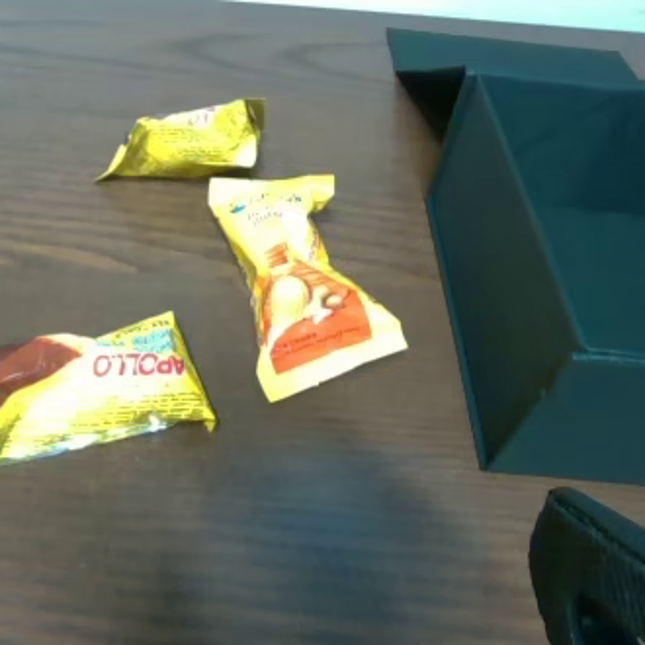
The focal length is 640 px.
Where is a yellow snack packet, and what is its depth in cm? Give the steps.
Position in the image: (200, 143)
Edges: (114, 158), (260, 130)
Span in the image = √((260 - 114)² + (158 - 130)²) = 149 px
Real span ≈ 8.6 cm
Depth = focal length · real span / span in the image = 640 · 8.6 / 149 = 36.9 cm
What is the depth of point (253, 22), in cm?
53.5
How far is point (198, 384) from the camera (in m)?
0.255
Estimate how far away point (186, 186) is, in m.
0.370
